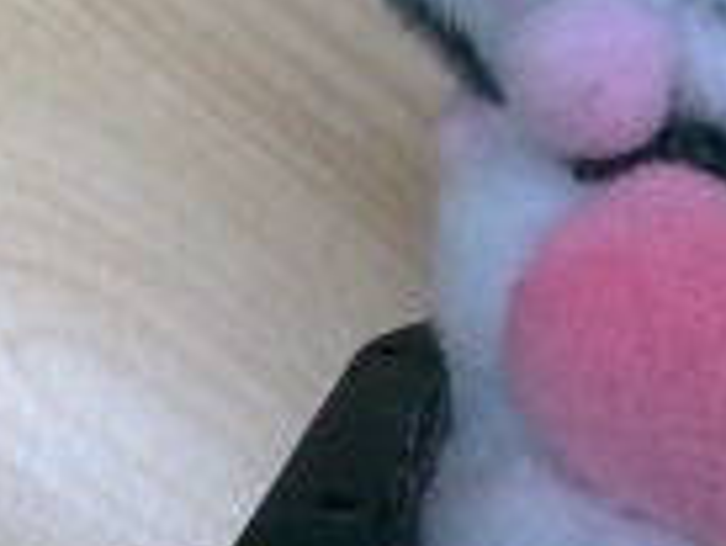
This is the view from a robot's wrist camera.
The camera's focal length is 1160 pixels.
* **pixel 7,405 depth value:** 19.1 centimetres.
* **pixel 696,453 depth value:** 5.9 centimetres.
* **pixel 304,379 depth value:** 18.3 centimetres.
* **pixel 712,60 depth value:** 5.9 centimetres.
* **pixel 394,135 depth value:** 18.5 centimetres.
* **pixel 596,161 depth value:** 6.4 centimetres.
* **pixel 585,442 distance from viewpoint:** 6.3 centimetres.
